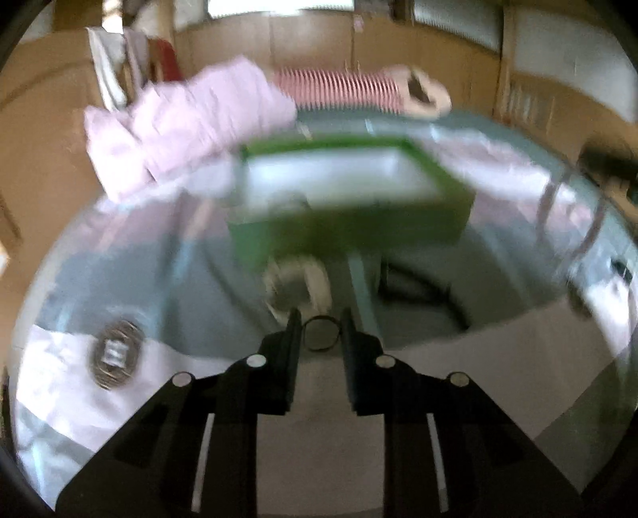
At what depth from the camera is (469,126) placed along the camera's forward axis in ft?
2.562

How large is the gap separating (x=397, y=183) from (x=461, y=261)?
183mm

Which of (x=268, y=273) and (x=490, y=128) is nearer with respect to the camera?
(x=268, y=273)

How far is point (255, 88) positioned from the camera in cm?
51.7

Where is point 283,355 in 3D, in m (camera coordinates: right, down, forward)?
(-0.013, 0.036, 0.081)

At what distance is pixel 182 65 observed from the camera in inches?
29.39

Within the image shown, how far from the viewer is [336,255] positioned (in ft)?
0.850

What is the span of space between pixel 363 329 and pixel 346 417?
79mm

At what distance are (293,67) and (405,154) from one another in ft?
2.952

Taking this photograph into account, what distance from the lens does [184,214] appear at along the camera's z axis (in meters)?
0.325

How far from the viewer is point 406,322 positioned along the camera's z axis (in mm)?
207

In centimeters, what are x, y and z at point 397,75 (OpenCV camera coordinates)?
(33.7, -76.3, 81.3)

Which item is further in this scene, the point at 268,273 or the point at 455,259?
the point at 455,259

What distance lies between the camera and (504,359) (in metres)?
0.167

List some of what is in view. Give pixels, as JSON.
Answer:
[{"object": "box", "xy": [351, 199]}]

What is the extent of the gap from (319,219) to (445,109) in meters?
1.035

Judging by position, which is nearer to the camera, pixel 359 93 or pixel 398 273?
pixel 398 273

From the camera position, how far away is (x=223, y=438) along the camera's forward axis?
0.043 metres
